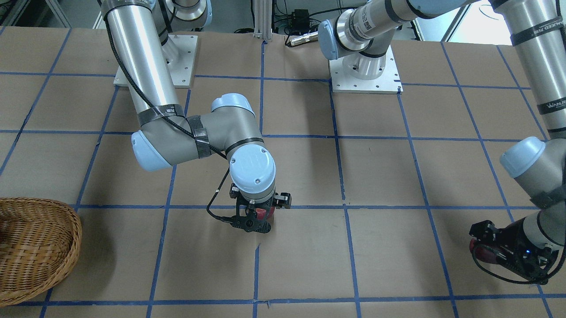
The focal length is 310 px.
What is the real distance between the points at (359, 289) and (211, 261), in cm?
37.6
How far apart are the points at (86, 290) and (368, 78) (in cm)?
104.0
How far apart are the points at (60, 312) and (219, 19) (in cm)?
209.3
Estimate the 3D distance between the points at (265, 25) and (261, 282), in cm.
89.4
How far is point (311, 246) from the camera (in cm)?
80.4
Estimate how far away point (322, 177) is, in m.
0.906
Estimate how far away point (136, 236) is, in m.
0.798
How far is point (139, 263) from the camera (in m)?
0.766
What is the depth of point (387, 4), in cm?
68.3
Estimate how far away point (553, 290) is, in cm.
77.6
